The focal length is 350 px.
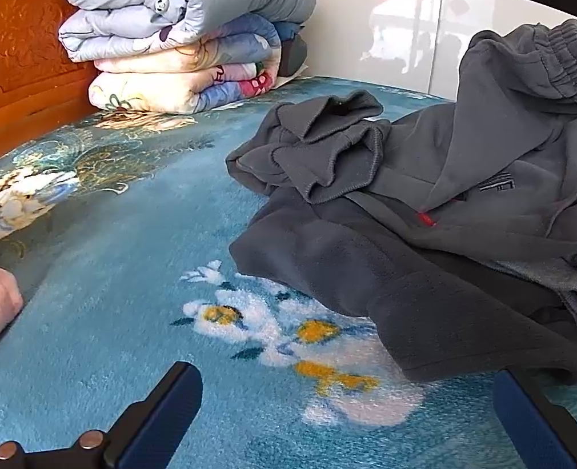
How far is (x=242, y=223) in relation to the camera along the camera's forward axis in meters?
0.328

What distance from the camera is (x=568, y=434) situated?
0.051m

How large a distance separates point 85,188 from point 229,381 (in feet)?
1.239

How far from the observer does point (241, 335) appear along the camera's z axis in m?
0.211

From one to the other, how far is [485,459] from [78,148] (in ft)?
2.415

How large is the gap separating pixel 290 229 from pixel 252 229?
0.029 metres

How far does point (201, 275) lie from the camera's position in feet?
0.861

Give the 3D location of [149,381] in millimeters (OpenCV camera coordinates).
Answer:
(-82, 81, 177)

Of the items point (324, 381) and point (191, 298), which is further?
point (191, 298)

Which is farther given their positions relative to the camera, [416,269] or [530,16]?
[530,16]

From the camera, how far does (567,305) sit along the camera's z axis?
165 mm

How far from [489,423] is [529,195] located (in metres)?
0.153

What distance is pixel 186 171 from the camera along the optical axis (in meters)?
0.452

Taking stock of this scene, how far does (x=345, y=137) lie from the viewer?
250 mm

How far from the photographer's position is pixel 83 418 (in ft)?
0.490

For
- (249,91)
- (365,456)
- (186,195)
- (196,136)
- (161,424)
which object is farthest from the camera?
(249,91)

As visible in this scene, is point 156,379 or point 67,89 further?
point 67,89

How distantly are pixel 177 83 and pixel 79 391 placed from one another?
2.338 ft

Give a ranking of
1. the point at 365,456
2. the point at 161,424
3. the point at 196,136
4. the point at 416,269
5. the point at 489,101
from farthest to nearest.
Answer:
1. the point at 196,136
2. the point at 489,101
3. the point at 416,269
4. the point at 365,456
5. the point at 161,424

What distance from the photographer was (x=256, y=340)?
20.7cm

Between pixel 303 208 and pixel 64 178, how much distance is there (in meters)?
0.424

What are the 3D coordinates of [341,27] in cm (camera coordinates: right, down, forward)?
(20.0, -92.3, 135.3)

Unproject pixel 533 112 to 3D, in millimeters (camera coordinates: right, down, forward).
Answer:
(174, -95, 200)
